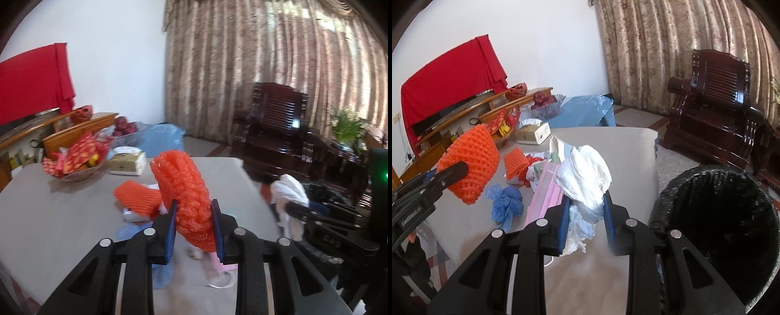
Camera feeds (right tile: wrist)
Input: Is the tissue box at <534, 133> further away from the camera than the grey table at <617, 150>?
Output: yes
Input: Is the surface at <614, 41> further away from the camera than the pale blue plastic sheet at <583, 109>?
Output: yes
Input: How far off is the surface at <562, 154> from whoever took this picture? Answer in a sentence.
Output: The depth of the surface at <562, 154> is 32.4 cm.
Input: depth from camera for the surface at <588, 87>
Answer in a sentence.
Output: The range from the camera to the surface at <588, 87> is 223.3 cm.
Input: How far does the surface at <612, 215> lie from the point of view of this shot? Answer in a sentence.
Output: The surface at <612, 215> lies at roughly 8.5 cm from the camera.
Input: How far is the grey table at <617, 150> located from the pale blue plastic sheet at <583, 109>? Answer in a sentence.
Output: The real-world distance between the grey table at <617, 150> and the pale blue plastic sheet at <583, 109> is approximately 46.6 cm.
